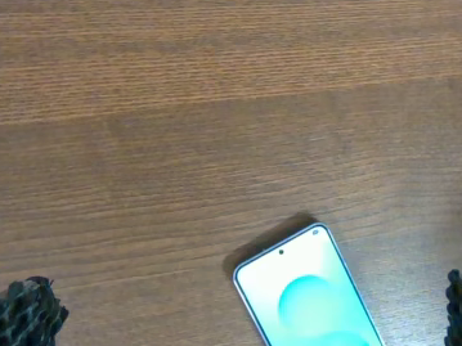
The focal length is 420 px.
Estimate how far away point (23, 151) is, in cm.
24.5
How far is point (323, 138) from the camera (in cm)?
28.4
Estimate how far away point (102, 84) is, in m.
0.254
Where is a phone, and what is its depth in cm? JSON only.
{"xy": [295, 281], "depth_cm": 27.1}
